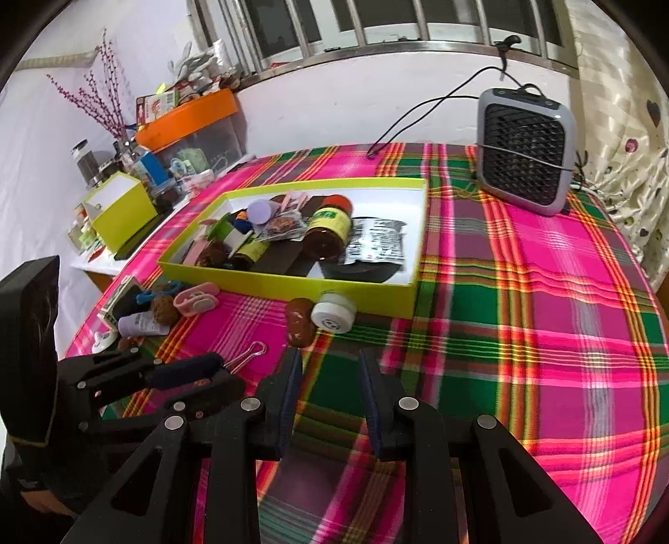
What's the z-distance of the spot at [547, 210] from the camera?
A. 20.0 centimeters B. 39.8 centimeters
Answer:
A
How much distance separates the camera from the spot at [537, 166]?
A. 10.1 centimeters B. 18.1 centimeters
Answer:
B
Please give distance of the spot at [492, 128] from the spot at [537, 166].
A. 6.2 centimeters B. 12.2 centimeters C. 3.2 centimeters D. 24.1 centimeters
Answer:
A
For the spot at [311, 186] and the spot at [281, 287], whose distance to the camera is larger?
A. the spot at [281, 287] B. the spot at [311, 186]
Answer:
B
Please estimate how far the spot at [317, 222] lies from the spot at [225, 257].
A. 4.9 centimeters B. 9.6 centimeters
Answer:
B
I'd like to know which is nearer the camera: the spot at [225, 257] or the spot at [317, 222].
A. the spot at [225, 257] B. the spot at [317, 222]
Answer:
B
